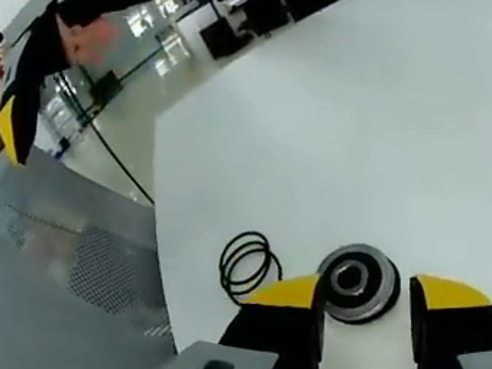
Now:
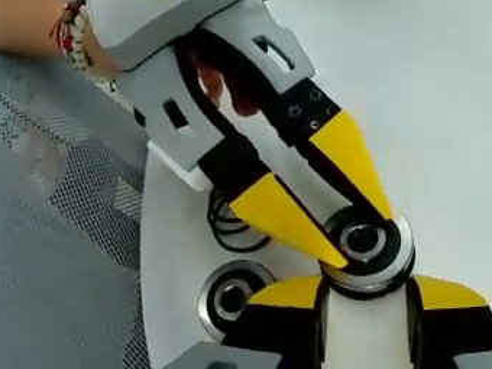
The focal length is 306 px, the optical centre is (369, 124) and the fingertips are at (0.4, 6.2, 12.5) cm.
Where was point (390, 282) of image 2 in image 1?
[381, 306]
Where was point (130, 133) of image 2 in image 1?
[135, 215]
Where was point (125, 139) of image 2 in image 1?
[131, 221]
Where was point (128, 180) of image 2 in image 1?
[142, 259]
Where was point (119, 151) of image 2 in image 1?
[128, 233]
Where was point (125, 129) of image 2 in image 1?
[129, 212]
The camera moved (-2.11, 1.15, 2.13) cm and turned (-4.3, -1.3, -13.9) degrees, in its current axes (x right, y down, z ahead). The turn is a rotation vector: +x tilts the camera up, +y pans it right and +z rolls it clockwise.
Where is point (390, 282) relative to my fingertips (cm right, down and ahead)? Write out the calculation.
Match in image 1: (381, 306)
Lens distortion: too large to triangulate
Depth by eye ≈ 11.3 cm
Right of the camera ≈ 0.8 cm
Down from the camera ≈ 6.5 cm
From the fingertips = (right, down, depth) - fingertips = (0.8, 6.5, 11.3) - (0.4, 6.2, 12.5) = (0.4, 0.3, -1.2) cm
Between the fingers? yes
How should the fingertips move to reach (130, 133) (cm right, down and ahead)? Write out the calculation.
Match in image 1: (135, 215)
Lens distortion: too large to triangulate
Depth by eye ≈ 23.2 cm
Right of the camera ≈ -23.3 cm
Down from the camera ≈ 0.9 cm
From the fingertips = (right, down, depth) - fingertips = (-23.3, 0.9, 23.2) - (0.4, 6.2, 12.5) = (-23.7, -5.3, 10.7) cm
Between the fingers? no
